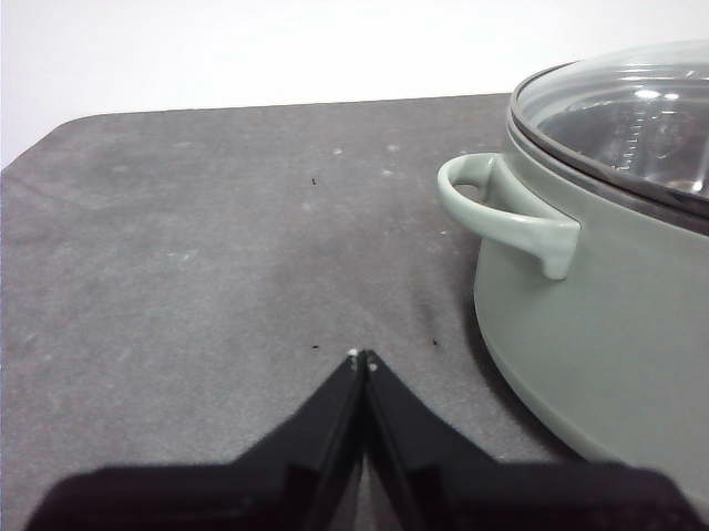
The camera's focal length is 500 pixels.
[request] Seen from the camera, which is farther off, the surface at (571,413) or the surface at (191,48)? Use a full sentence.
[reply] Checking the surface at (571,413) against the surface at (191,48), the farther from the camera turns out to be the surface at (191,48).
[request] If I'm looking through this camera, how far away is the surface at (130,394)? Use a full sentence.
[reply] The range from the camera to the surface at (130,394) is 281 mm.
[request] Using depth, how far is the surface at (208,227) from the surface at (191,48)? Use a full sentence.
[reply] The vector from the surface at (208,227) to the surface at (191,48) has a length of 376 mm.
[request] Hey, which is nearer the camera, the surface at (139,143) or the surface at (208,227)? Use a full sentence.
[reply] Between the surface at (139,143) and the surface at (208,227), the lens is nearest to the surface at (208,227).
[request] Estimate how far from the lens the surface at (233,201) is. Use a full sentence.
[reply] The surface at (233,201) has a depth from the camera of 476 mm.
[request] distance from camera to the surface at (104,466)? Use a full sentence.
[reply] The picture puts the surface at (104,466) at a depth of 244 mm.
